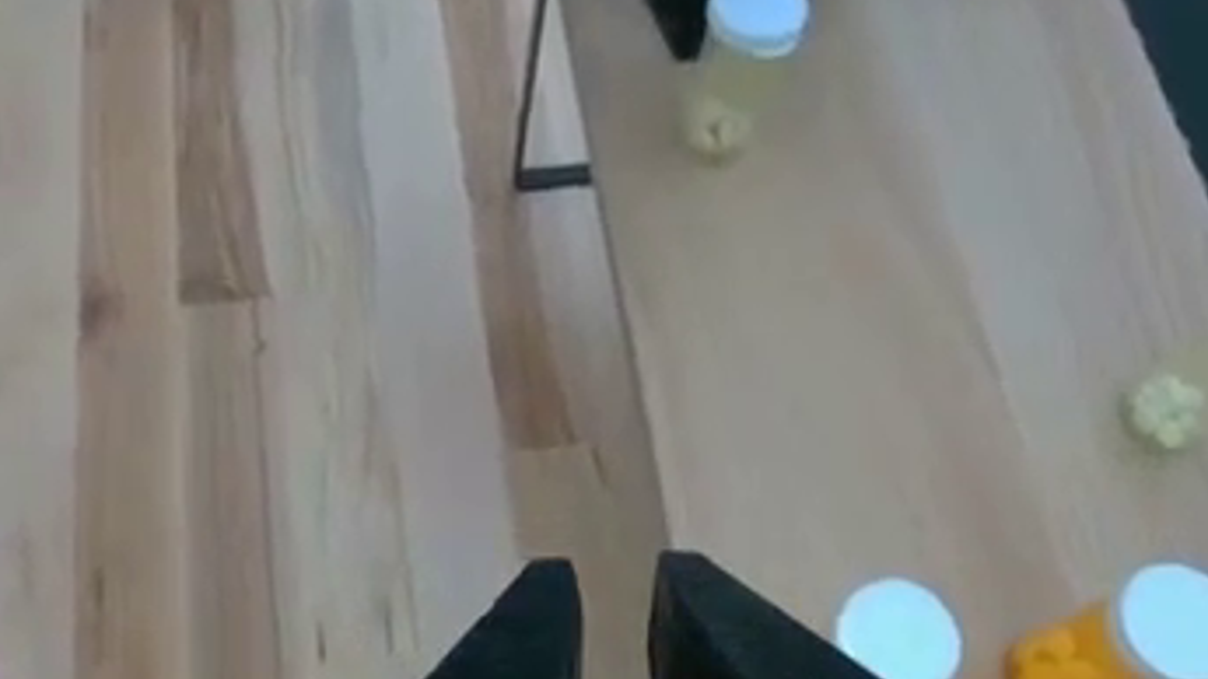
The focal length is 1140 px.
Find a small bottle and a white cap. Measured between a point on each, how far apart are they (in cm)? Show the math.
Small bottle: pixel (754, 8), depth ~ 33.8 cm
White cap: pixel (894, 621), depth ~ 24.2 cm
Offset in the image plane ~ 16.5 cm
Depth offset = 33.8 - 24.2 = 9.6 cm
Total distance = sqrt(offset in the image plane**2 + depth offset**2) = sqrt(16.5**2 + 9.6**2) = 19.1 cm
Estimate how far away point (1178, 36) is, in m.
1.70
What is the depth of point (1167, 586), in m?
0.25
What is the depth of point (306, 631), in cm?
44.3
